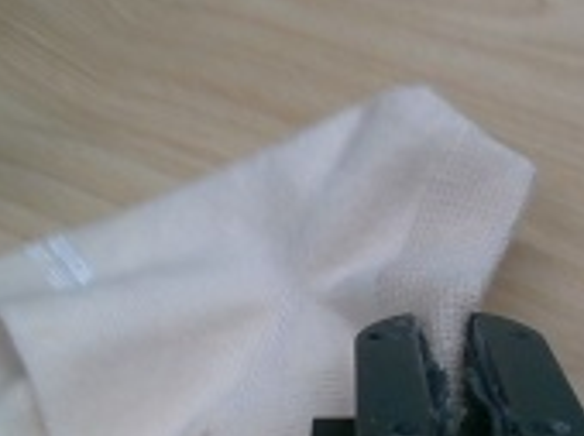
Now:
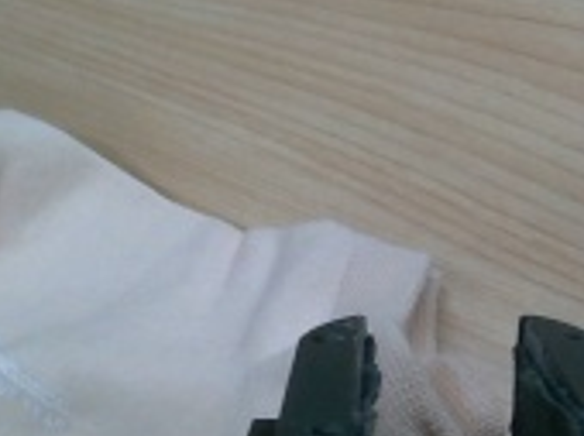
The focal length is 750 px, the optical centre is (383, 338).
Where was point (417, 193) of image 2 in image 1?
out of view
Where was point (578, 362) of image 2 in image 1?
on the gripper
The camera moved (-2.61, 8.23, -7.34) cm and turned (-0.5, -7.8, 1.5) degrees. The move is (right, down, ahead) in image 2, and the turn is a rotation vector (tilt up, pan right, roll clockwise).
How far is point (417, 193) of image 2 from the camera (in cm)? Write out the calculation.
In image 1: out of view, so can't triangulate
Estimated depth ≈ 19.1 cm
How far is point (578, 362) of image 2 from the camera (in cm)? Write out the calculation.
In image 1: it moves with the camera, so can't triangulate
Estimated depth ≈ 8.9 cm
